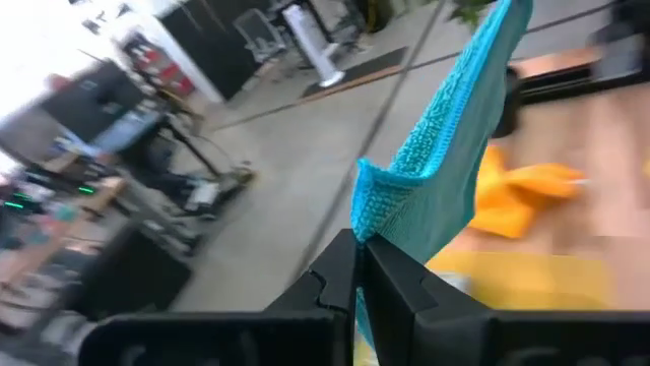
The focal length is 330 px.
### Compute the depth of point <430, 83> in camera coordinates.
approximately 2.93 m

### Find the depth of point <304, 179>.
approximately 2.84 m

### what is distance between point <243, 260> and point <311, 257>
approximately 0.66 m

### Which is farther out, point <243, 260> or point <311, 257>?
point <243, 260>

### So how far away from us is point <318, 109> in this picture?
approximately 3.85 m

